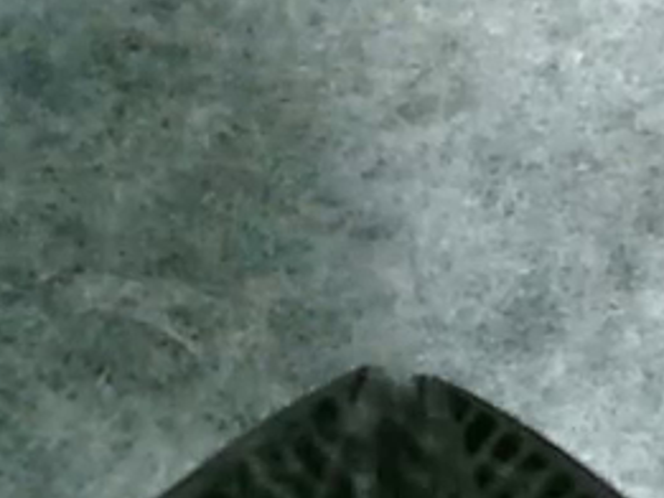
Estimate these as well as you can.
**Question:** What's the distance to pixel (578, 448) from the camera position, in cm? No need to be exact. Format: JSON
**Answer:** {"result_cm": 16}

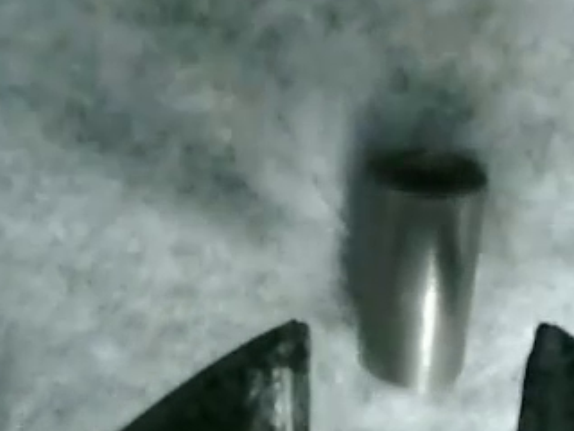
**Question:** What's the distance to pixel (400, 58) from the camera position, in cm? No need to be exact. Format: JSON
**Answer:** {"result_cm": 12}

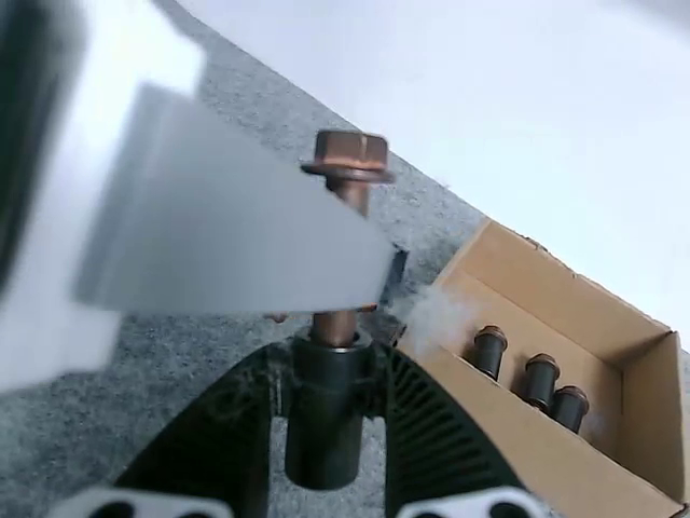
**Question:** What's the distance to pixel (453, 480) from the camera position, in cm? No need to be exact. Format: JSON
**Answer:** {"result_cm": 8}

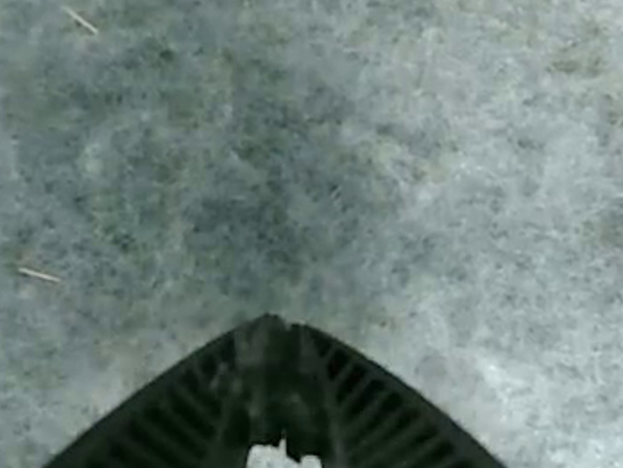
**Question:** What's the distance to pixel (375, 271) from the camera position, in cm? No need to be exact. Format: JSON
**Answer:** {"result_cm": 16}

